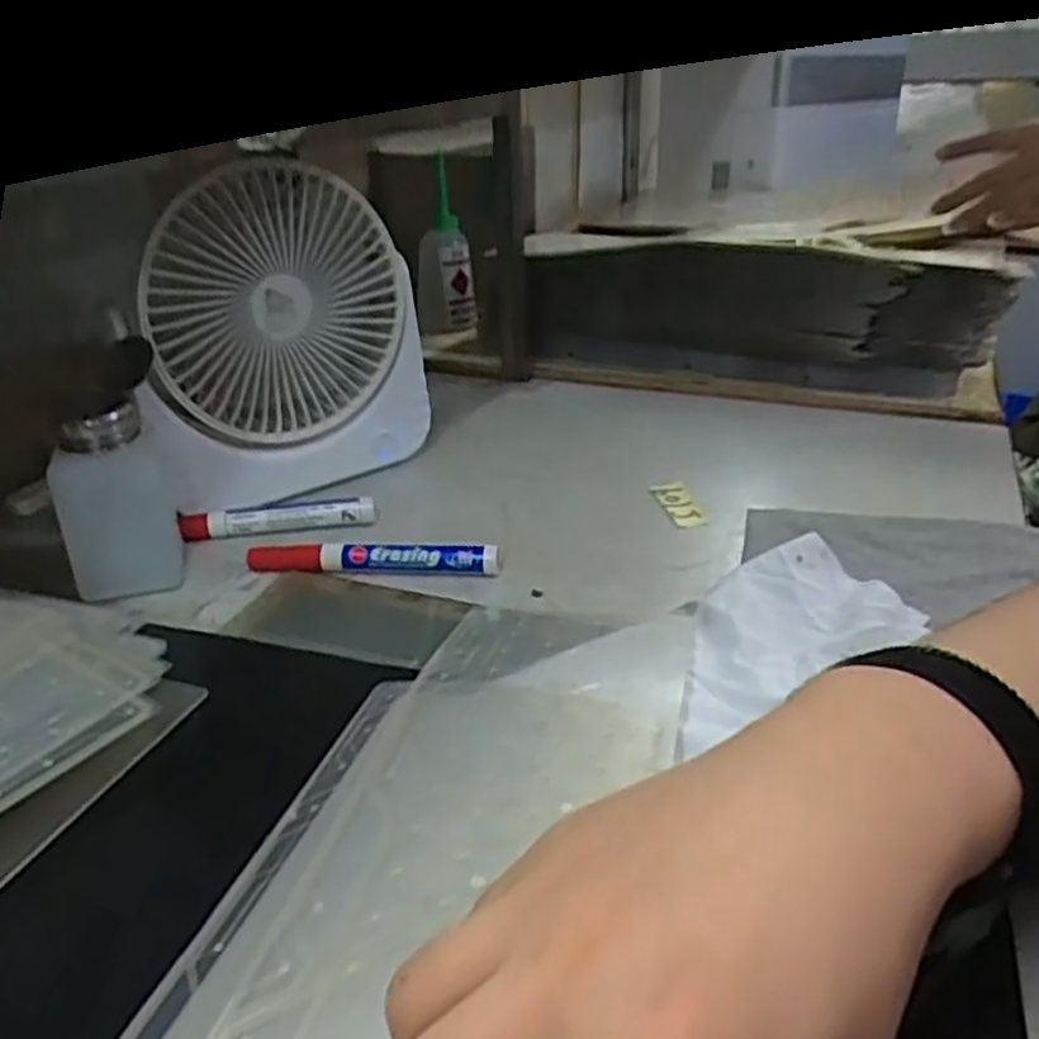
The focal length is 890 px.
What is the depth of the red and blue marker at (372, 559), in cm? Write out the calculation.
Edges: (246, 556), (500, 561)
Physical size across the view: about 13.8 cm
Size in pixels = sqrt((500 - 246)^2 + (561 - 556)^2) = 254 px
Distance from the camera = focal length * physical size / size in pixels = 890 * 13.8 / 254 = 48.4 cm
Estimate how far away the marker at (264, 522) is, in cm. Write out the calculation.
Edges: (179, 528), (376, 509)
Physical size across the view: about 11.7 cm
Size in pixels = sqrt((376 - 179)^2 + (528 - 509)^2) = 198 px
Distance from the camera = focal length * physical size / size in pixels = 890 * 11.7 / 198 = 52.6 cm
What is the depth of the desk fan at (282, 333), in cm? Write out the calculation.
Edges: (256, 155), (256, 506)
Physical size across the view: about 21.2 cm
Size in pixels = 506 - 155 = 351 px
Distance from the camera = focal length * physical size / size in pixels = 890 * 21.2 / 351 = 53.8 cm
